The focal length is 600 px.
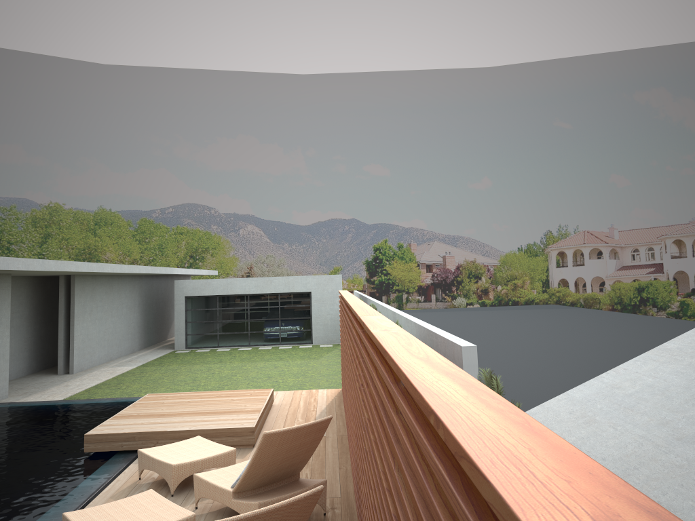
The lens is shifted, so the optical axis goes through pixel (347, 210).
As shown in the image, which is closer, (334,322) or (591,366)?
(591,366)

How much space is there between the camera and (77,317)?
18467 millimetres

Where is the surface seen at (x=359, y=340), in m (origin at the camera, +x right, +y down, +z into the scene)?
(0.08, 0.85, 3.90)

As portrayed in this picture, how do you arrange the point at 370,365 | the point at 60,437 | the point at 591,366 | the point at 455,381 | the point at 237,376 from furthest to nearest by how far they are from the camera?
the point at 591,366
the point at 237,376
the point at 60,437
the point at 370,365
the point at 455,381

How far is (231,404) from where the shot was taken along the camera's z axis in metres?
8.48

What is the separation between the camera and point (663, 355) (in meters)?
10.7

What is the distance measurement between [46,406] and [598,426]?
29.3ft

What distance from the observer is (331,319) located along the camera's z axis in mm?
24373

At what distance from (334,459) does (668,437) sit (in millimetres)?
4540

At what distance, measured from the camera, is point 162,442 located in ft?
23.3

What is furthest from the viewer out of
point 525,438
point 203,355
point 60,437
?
point 203,355

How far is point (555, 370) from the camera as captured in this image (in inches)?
747

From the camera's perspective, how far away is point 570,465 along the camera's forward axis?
0.74 m

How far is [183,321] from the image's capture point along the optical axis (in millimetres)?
24185

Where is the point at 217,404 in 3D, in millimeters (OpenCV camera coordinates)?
(-1845, 2763, 8516)

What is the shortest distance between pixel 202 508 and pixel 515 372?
50.1ft

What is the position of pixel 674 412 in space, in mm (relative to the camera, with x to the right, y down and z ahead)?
(4613, 2852, 8467)

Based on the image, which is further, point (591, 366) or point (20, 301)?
point (591, 366)

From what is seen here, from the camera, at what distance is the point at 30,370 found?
18404 mm

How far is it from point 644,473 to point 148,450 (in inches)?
229

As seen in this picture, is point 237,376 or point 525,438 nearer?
point 525,438

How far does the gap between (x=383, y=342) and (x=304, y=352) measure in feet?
66.2

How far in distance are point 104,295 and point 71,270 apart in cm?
646
